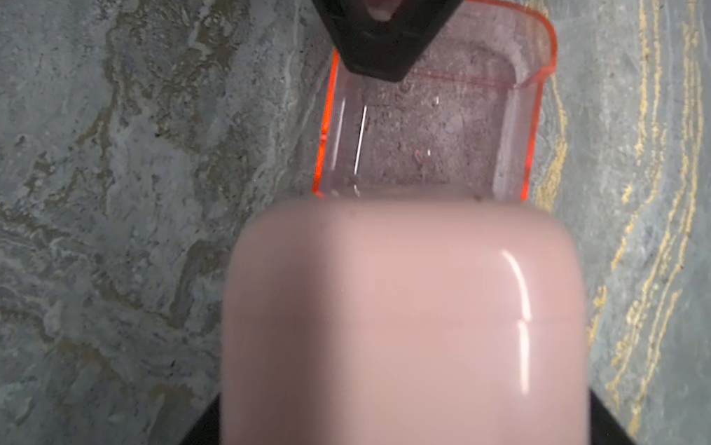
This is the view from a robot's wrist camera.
### Along the viewing direction, how far away is point <417, 359>?
A) 4.7 cm
B) 6.6 cm
B) 6.6 cm

### What's the length of the vector from point <569, 50> to point <417, 359>?
A) 10.6 cm
B) 4.7 cm
C) 7.1 cm
A) 10.6 cm

### Please tell me whether point <651, 330> or point <339, 386> is farther from the camera.
A) point <339, 386>
B) point <651, 330>
B) point <651, 330>

### Kindly provide the distance between point <651, 330> and point <193, 71>.
A) 1.6 cm
B) 7.3 cm
C) 15.4 cm
D) 3.5 cm
C) 15.4 cm

